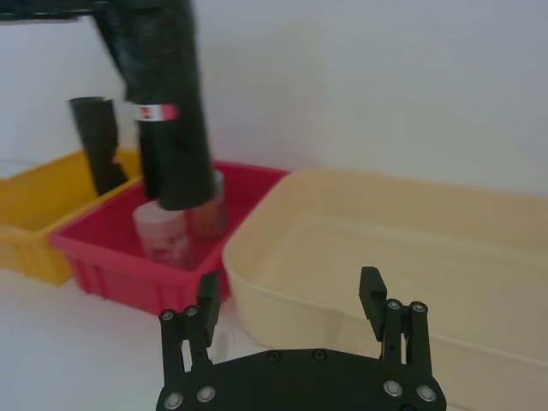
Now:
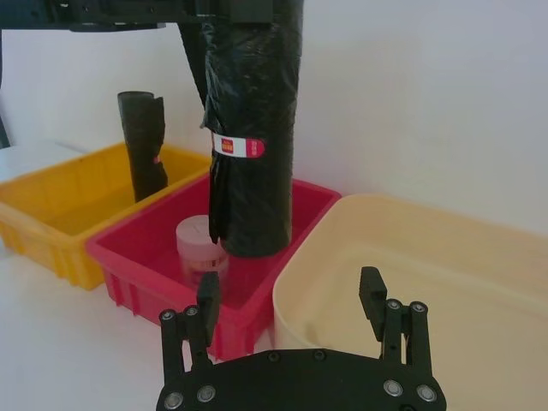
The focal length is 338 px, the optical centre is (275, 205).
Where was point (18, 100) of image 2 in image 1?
out of view
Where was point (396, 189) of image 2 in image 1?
[338, 161]
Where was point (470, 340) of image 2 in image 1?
[409, 280]
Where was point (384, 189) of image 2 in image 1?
[328, 163]
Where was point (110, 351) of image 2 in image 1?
[84, 331]
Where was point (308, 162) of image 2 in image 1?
[257, 147]
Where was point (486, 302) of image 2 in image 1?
[423, 249]
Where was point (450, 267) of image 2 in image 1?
[392, 225]
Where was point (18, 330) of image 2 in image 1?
out of view
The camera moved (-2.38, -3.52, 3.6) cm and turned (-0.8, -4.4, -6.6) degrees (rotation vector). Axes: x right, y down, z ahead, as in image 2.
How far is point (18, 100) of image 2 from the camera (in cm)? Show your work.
Same point in image 1: out of view, so can't triangulate
Depth ≈ 77.4 cm
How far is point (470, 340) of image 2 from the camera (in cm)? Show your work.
Same point in image 1: (409, 280)
Lens distortion: small
Without the rotation = (409, 280) rotated by (0.8, 4.4, 6.6) degrees = (430, 294)
Parallax in y = 294 - 340 = -46 px
Pixels from centre = 294 - 205 = 89 px
Depth = (focal length · move down - pixels from centre · move ahead) / parallax = (338 · (-3.52) - 89 · 3.6) / (-46) = (-1189.76 - 320.4) / (-46) = -1510.16 / (-46) = 32.8 cm
